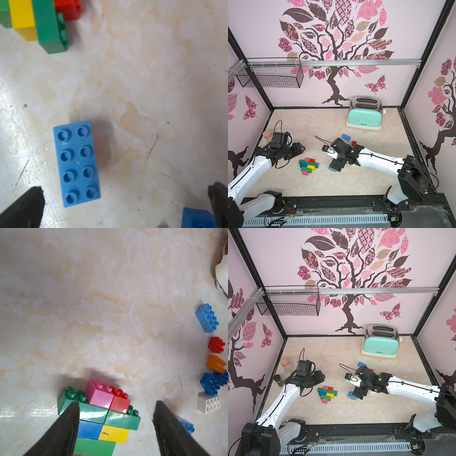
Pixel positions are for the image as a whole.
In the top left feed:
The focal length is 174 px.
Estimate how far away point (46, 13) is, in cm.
16.0
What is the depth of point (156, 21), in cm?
21.3
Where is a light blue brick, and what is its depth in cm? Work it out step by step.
Pixel: (76, 164)
Edges: (58, 166), (96, 161)
Size in the image = sqrt((96 - 58)**2 + (166 - 161)**2) = 38 px
True size ~ 3.1 cm
Depth = focal length * true size / size in the image = 174 * 3.1 / 38 = 14.2 cm
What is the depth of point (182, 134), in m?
0.207
